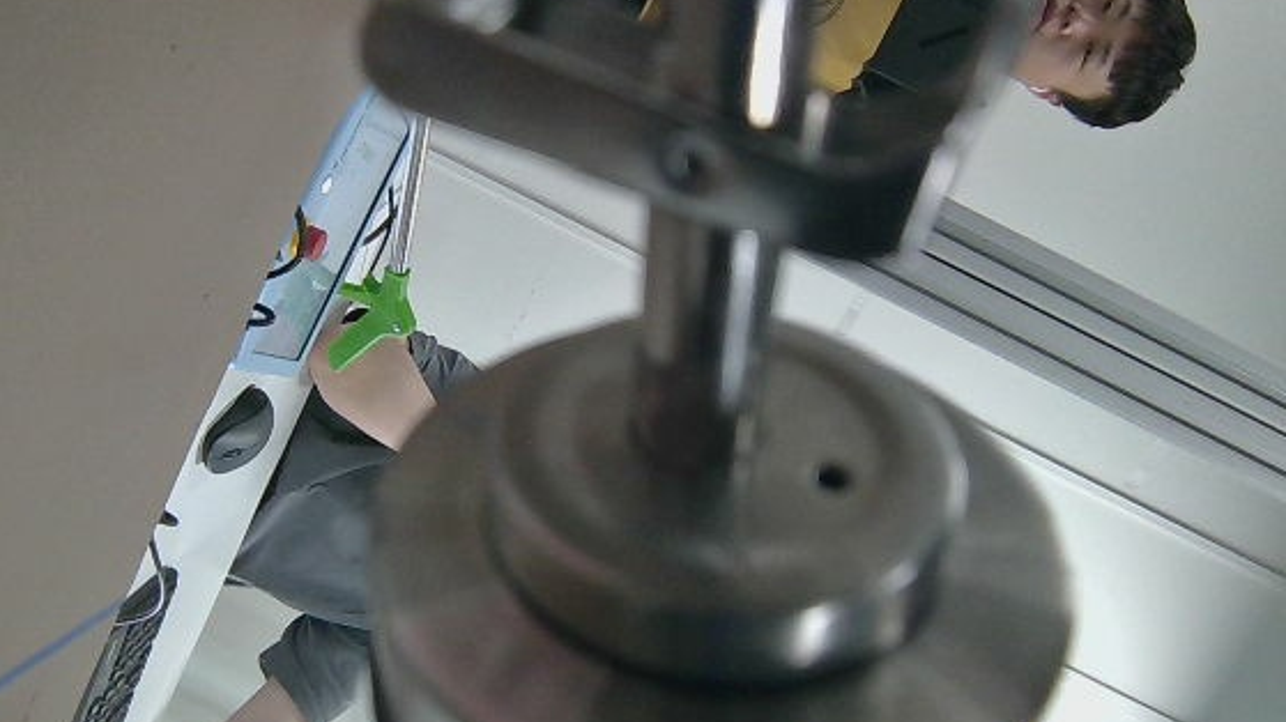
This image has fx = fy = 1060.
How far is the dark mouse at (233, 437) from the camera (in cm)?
104.8
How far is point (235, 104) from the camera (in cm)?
47.4
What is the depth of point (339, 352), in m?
1.151
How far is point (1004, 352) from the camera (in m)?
0.573
